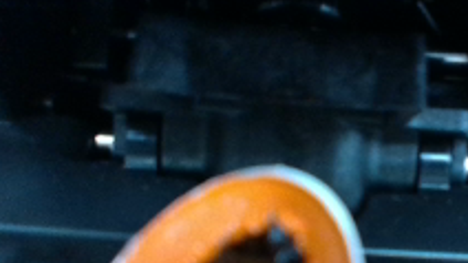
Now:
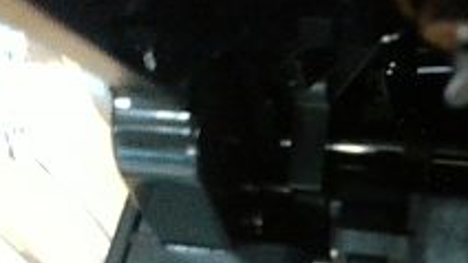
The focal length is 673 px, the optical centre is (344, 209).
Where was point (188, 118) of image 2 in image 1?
out of view
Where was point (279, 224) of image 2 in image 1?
[72, 108]
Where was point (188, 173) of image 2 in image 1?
out of view
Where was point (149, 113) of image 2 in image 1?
out of view
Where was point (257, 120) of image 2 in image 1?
out of view
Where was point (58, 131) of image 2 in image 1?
out of view
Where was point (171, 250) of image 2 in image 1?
out of view
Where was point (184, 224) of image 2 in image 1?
out of view
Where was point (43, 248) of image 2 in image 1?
out of view
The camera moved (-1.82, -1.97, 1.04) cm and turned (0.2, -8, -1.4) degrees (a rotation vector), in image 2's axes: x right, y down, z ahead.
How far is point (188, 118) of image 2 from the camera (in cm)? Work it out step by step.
Match in image 1: out of view, so can't triangulate
Depth by eye ≈ 8.0 cm
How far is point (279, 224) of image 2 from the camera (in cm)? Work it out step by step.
Match in image 1: (72, 108)
Lens distortion: small
Without the rotation = (72, 108) rotated by (-0.2, 8, 1.4) degrees = (179, 110)
Shift in y = 110 − 224 = -114 px
Pixels from centre = 110 − 209 = -99 px
Depth = (focal length × move down − pixels from centre × move ahead) ÷ shift = (673 × (-1.97) − (-99) × 1.04) ÷ (-114) = (-1325.81 − (-102.96)) ÷ (-114) = -1222.85 ÷ (-114) = 10.7 cm
